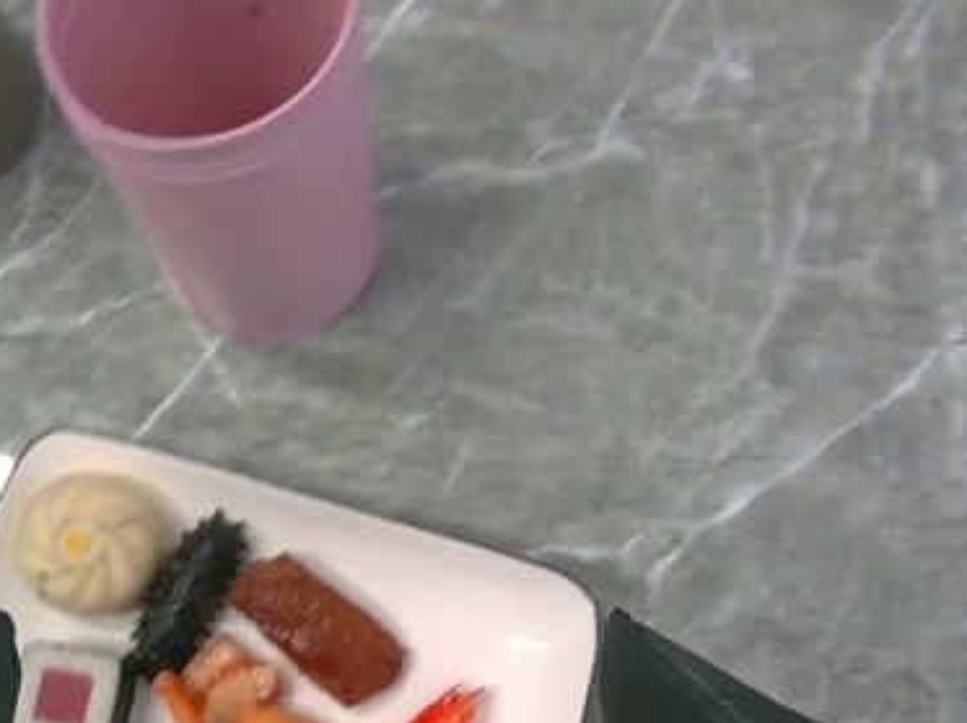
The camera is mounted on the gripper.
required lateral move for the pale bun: Left
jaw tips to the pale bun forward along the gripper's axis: 16.6 cm
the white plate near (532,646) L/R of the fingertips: Right
